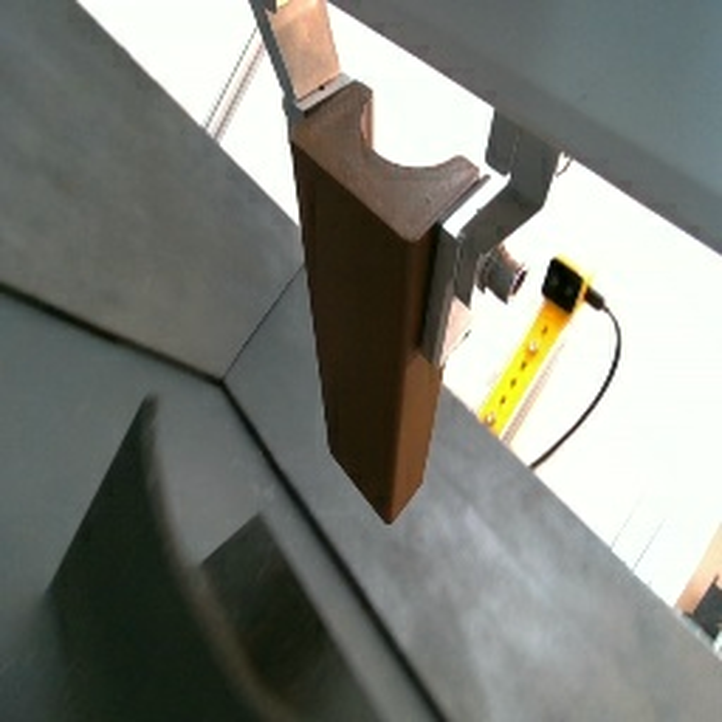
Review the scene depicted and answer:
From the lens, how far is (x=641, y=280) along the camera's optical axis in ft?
1.685

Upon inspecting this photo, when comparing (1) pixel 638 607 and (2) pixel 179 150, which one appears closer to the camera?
(1) pixel 638 607

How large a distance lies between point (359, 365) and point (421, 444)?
4.8 centimetres

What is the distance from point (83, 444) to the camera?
0.261 metres

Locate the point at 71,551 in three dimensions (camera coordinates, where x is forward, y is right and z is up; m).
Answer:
(0.181, -0.116, -0.058)

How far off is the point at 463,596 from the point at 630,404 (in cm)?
28.2

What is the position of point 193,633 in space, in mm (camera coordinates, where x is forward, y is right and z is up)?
(139, -51, -64)

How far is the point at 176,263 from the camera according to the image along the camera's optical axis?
43.8cm

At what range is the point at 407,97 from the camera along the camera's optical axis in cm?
76.4

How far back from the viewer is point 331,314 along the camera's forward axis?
0.159 m

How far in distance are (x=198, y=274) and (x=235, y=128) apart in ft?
1.919

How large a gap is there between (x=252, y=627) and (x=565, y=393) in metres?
0.443

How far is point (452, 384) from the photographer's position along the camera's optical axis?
0.584 m

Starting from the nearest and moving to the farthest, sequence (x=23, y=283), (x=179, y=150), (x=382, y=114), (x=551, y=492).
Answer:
(x=23, y=283), (x=551, y=492), (x=179, y=150), (x=382, y=114)

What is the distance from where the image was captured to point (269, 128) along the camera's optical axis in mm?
906

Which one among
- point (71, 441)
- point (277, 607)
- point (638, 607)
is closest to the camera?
point (277, 607)

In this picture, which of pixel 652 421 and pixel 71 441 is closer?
pixel 71 441

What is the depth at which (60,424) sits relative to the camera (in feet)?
0.847

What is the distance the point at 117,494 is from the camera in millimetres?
174

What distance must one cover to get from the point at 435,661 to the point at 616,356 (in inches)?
12.34

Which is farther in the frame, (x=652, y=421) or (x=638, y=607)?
(x=652, y=421)

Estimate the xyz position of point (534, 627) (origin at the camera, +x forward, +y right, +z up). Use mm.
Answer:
(344, 143, -155)

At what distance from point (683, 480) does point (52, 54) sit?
642 mm
